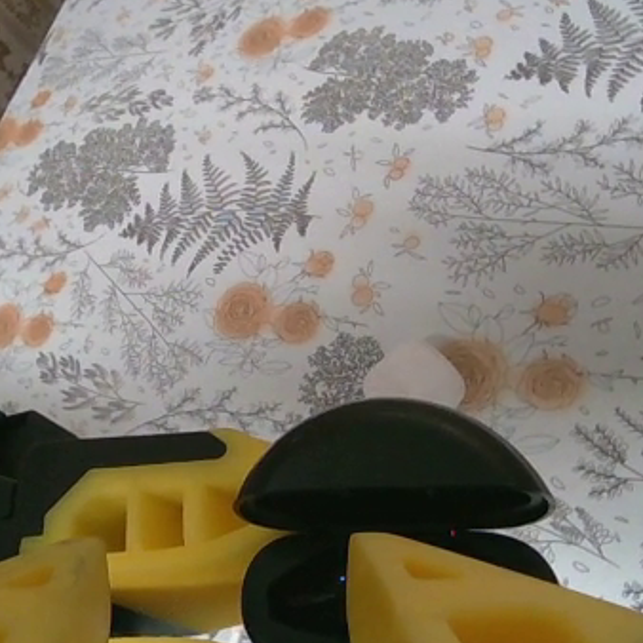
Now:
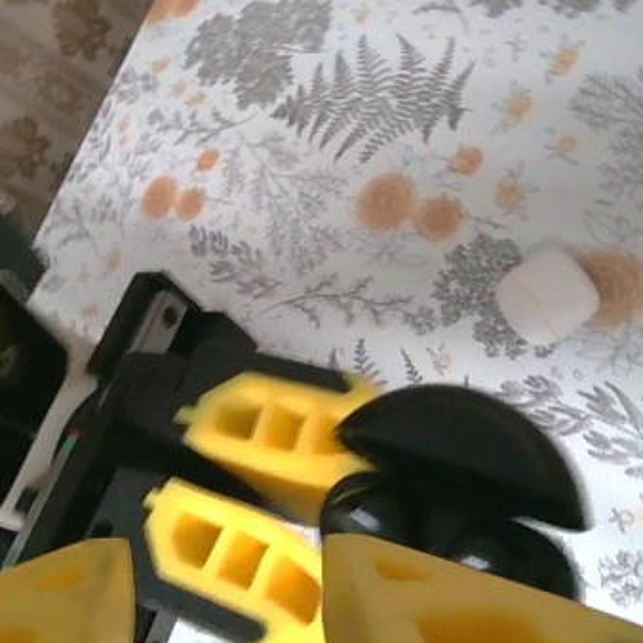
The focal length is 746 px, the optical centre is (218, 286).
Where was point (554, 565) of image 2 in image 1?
moved
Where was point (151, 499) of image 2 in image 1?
hidden
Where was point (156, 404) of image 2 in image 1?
moved
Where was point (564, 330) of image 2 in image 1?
hidden
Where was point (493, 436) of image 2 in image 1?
[439, 448]
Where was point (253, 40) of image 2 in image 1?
[98, 165]
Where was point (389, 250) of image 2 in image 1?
[251, 358]
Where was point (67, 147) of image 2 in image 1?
out of view
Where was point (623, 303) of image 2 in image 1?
[486, 387]
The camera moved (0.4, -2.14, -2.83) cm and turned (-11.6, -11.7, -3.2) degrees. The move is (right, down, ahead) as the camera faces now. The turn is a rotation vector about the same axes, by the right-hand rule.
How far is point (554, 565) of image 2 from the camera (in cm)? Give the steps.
Match in image 1: it moved, so can't triangulate
Depth ≈ 12.7 cm
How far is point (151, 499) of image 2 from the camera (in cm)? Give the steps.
Match in image 1: hidden, so can't triangulate
Depth ≈ 16.3 cm
